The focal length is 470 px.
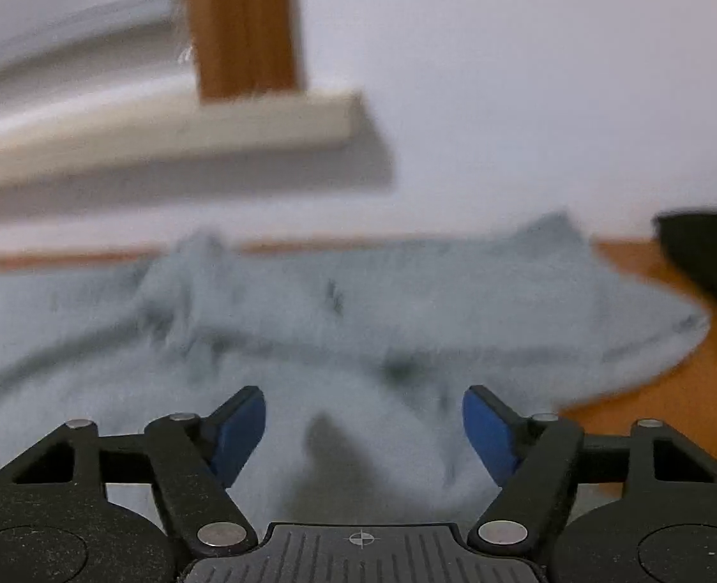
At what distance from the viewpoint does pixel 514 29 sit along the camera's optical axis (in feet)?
0.954

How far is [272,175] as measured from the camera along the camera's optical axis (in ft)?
1.268

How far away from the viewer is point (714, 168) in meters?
0.326

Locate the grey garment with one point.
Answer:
(290,340)

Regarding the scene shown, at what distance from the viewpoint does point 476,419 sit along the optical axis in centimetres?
11.1

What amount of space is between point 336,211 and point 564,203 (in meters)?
0.193

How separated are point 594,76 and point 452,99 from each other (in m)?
0.115

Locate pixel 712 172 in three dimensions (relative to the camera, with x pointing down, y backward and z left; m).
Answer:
(-0.105, -0.329, -0.319)

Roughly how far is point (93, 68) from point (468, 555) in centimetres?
48.1

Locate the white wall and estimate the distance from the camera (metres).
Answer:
(546,46), 0.296 metres

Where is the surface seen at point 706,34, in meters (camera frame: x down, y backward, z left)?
(-0.211, -0.271, -0.291)

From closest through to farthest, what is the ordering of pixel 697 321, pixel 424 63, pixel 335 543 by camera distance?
1. pixel 335 543
2. pixel 697 321
3. pixel 424 63

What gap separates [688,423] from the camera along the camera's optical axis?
0.572 ft

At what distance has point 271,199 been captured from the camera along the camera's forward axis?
1.308 feet

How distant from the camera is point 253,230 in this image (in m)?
0.414

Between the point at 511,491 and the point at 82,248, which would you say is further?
the point at 82,248

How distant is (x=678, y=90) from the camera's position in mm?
302

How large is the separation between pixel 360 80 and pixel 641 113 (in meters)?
0.229

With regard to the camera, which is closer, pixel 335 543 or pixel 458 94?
pixel 335 543
